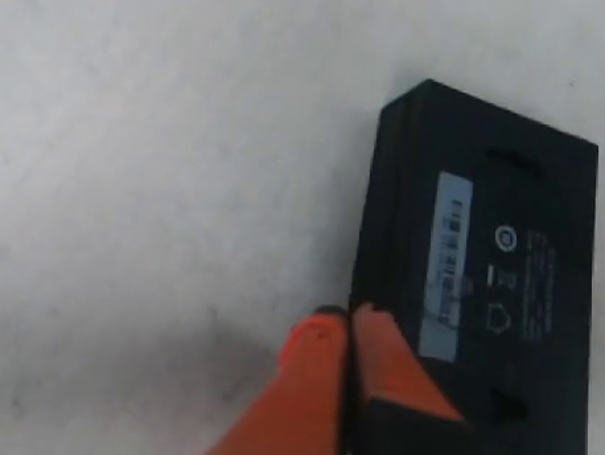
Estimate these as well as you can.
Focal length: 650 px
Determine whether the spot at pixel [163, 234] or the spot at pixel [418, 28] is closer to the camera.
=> The spot at pixel [163, 234].
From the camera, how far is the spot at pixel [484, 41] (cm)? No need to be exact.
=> 18 centimetres.
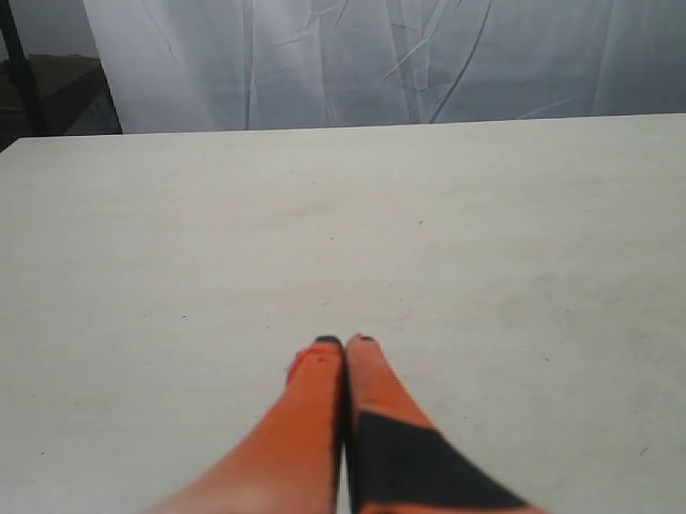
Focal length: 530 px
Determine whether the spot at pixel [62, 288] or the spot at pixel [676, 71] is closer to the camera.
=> The spot at pixel [62, 288].
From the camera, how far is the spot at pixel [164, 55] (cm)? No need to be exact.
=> 75 centimetres.
